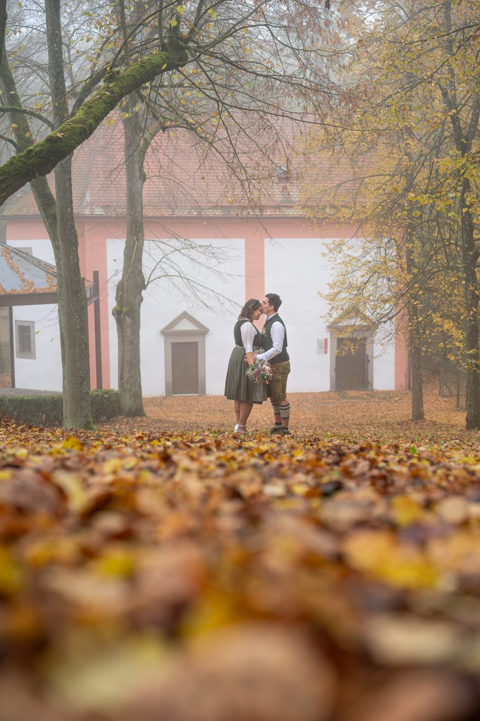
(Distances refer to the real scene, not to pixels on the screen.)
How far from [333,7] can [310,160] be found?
864cm

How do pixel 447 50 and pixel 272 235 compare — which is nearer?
pixel 447 50

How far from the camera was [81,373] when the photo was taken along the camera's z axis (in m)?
10.2

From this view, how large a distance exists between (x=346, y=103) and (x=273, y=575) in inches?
396

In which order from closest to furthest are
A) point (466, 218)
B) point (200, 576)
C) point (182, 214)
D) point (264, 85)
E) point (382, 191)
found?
1. point (200, 576)
2. point (264, 85)
3. point (466, 218)
4. point (382, 191)
5. point (182, 214)

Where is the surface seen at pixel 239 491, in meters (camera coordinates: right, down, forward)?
(0.00, 0.48, 2.45)

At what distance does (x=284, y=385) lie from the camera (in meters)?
9.07

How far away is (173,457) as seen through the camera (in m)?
3.63

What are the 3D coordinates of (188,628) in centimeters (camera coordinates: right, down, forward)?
(-8, 41, 102)

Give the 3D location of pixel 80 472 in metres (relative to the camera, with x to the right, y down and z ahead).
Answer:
(-0.72, 0.50, 3.00)

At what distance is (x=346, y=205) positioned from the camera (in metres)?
18.7

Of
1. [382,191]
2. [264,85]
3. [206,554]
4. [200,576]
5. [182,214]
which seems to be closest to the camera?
[200,576]

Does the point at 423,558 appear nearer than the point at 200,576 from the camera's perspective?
No

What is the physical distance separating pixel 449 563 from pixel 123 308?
16.3 m

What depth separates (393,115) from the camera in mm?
10445

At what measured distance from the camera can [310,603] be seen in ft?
3.50

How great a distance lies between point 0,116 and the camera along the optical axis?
1213cm

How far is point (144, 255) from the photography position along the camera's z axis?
2419cm

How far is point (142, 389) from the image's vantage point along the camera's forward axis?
2445 cm

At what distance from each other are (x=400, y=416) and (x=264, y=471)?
16797 millimetres

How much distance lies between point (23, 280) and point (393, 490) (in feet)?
49.9

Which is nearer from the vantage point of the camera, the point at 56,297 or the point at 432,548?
the point at 432,548

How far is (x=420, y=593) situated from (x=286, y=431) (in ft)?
26.4
